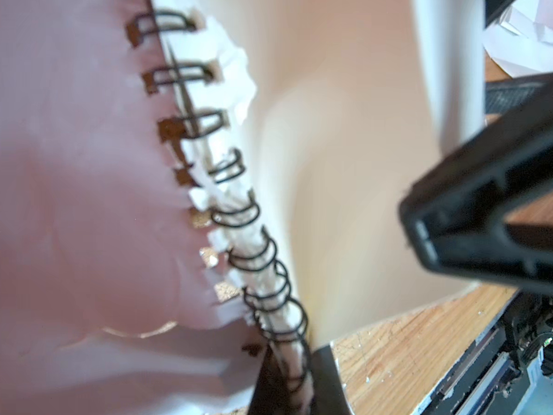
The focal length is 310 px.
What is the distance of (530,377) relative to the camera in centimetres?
37.7

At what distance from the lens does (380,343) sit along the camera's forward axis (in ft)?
0.818

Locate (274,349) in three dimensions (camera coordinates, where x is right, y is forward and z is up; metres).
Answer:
(0.000, 0.087, -0.035)

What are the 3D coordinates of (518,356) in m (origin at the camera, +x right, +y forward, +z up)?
(0.265, 0.346, -0.151)

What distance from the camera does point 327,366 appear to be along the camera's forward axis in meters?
0.084

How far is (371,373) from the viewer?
0.808 feet

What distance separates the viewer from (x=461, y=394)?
1.019ft

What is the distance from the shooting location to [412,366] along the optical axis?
270 mm

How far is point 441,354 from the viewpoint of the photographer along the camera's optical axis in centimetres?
28.9

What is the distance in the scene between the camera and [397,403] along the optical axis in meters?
0.263

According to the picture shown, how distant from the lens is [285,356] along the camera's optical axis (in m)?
0.085
